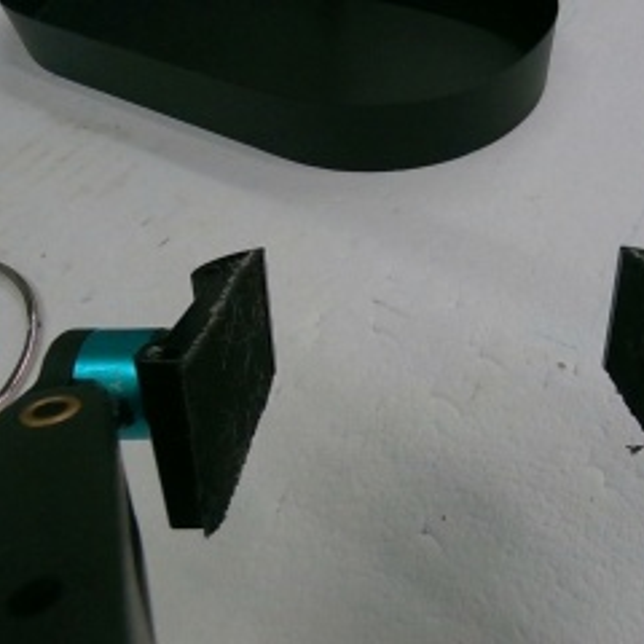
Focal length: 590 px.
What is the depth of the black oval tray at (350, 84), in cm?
27.2
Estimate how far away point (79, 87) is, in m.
0.28
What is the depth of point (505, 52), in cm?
27.6
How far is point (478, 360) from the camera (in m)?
0.17
